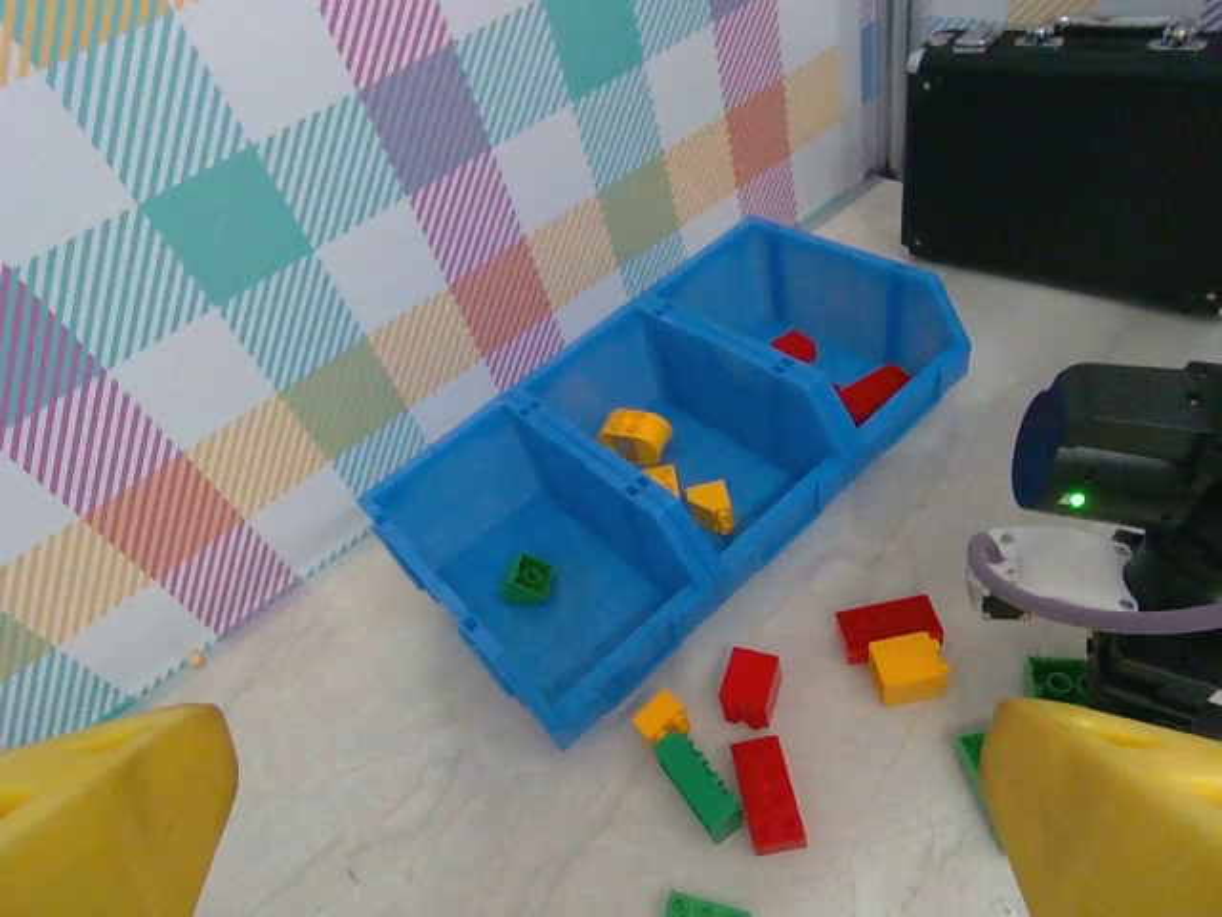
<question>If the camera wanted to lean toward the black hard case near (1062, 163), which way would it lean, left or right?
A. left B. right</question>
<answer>B</answer>
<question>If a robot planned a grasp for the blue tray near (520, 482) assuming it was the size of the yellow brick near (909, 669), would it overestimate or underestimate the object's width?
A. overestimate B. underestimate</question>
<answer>B</answer>
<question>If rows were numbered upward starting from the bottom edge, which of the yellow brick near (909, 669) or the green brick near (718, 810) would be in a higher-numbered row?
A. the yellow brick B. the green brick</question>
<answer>A</answer>
